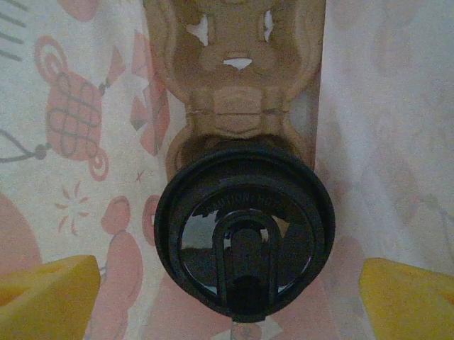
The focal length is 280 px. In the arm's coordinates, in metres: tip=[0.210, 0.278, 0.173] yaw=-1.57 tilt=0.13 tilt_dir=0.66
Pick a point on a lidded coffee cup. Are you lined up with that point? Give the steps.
Lidded coffee cup: at (245, 229)
Spot straight below the gripper: (234, 225)
Error right in the image ≈ 0.004 m
Error up in the image ≈ -0.001 m
Image right, in the arm's axes = (cos(yaw), sin(yaw)) = (cos(-1.57), sin(-1.57)) = (0.001, -1.000)
Image up, in the arm's axes = (-sin(yaw), cos(yaw)) = (1.000, 0.001)
Move = error right × image right + error up × image up = 0.004 × (0.001, -1.000) + (-0.001) × (1.000, 0.001) = (-0.001, -0.004) m
Target = tip + move = (0.210, 0.278) + (-0.001, -0.004) = (0.209, 0.274) m
Distance to move = √((-0.001)² + (-0.004)²) = 0.004 m
Lined up (within 0.02 m)? 0.004 < 0.02, so yes
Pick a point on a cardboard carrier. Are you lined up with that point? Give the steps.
Cardboard carrier: at (237, 78)
Spot straight below the gripper: (234, 225)
Error right in the image ≈ -0.005 m
Error up in the image ≈ 0.055 m
Image right, in the arm's axes = (cos(yaw), sin(yaw)) = (cos(-1.57), sin(-1.57)) = (0.001, -1.000)
Image up, in the arm's axes = (-sin(yaw), cos(yaw)) = (1.000, 0.001)
Move = error right × image right + error up × image up = -0.005 × (0.001, -1.000) + 0.055 × (1.000, 0.001) = (0.055, 0.005) m
Target = tip + move = (0.210, 0.278) + (0.055, 0.005) = (0.265, 0.283) m
Distance to move = √(0.055² + 0.005²) = 0.055 m
Lined up (within 0.02 m)? 0.055 ≥ 0.02, so no
